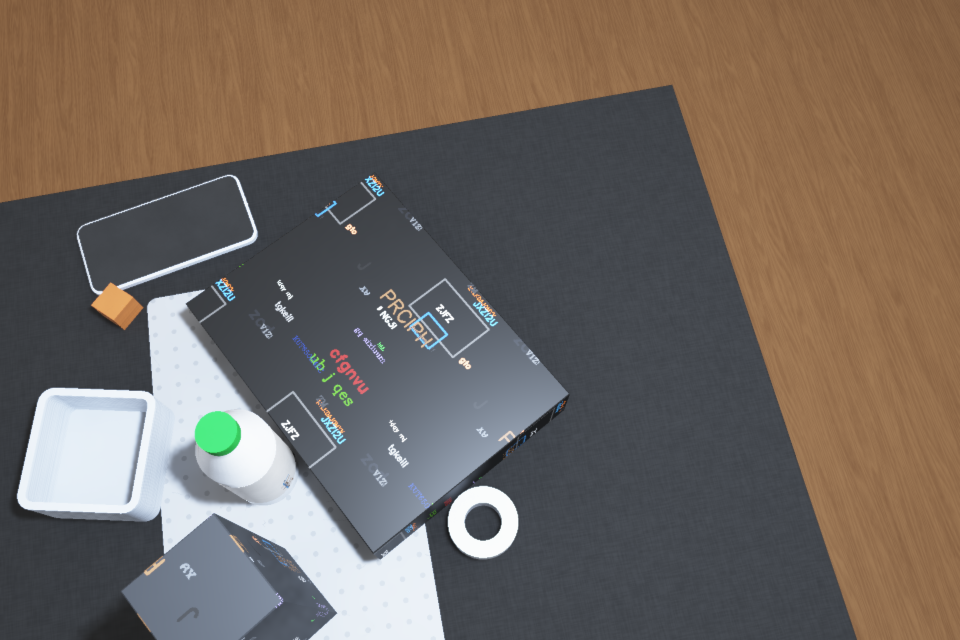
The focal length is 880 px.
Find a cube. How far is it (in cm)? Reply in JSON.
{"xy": [117, 306], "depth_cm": 79.7}
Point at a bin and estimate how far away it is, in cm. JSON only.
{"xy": [97, 455], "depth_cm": 77.2}
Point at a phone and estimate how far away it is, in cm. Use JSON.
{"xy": [166, 234], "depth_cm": 84.2}
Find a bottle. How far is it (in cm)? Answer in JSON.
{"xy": [245, 456], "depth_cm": 64.5}
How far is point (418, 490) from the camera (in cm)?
71.0
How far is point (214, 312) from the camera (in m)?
0.763
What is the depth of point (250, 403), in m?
0.792
